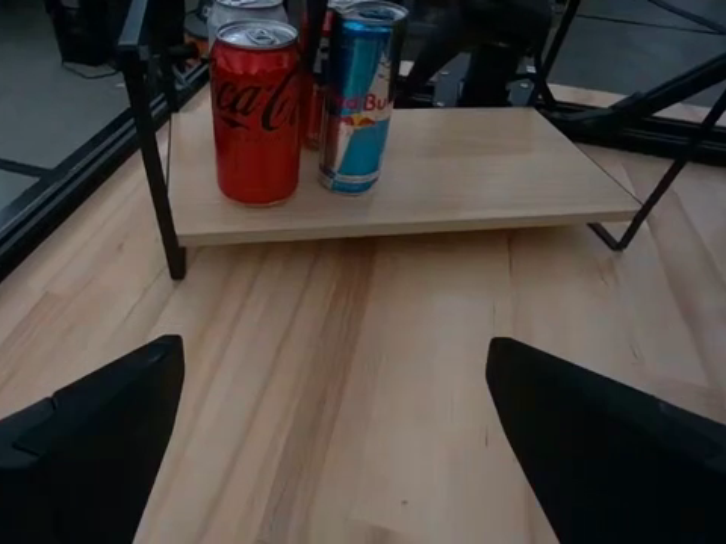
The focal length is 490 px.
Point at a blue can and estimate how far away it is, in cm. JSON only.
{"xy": [369, 29], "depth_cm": 32.4}
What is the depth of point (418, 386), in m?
0.329
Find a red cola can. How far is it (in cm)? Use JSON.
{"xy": [254, 59], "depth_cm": 30.8}
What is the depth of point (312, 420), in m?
0.306
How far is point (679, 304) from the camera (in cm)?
40.0
